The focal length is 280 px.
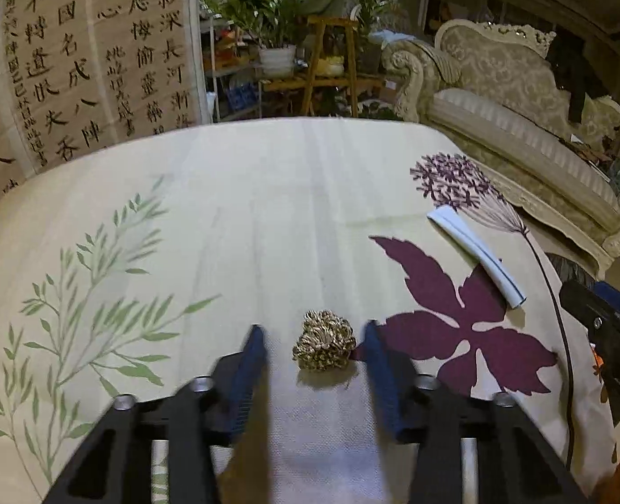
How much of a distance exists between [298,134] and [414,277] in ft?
0.654

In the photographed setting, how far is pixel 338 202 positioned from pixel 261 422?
5.98 inches

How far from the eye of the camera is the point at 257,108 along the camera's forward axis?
1.260 meters

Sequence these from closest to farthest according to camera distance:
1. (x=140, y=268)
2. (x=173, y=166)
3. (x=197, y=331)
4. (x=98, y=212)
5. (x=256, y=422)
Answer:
(x=256, y=422) → (x=197, y=331) → (x=140, y=268) → (x=98, y=212) → (x=173, y=166)

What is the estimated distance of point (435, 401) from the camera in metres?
0.065

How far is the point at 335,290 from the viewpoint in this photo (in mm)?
146

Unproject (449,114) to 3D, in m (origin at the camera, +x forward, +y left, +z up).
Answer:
(1.153, -0.715, 0.715)

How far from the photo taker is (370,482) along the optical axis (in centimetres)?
8.1

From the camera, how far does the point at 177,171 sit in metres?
0.226

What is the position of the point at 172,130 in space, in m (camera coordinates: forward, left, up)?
(0.793, 0.475, 0.425)

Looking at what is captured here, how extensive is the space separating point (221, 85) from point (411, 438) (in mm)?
1362

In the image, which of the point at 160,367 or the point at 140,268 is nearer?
the point at 160,367

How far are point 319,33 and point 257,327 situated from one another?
3.529 feet

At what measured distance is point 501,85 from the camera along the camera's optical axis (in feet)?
4.077

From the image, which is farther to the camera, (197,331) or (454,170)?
(454,170)

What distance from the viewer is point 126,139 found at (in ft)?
2.194

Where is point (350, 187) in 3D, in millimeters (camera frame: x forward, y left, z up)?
(210, -31, 51)

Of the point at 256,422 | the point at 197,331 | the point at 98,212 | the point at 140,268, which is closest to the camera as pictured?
the point at 256,422

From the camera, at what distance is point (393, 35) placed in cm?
187.3

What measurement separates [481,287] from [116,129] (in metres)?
0.934

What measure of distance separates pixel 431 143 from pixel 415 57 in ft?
4.222

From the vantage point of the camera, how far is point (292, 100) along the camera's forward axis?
1.164 m

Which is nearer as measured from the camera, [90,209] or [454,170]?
[90,209]
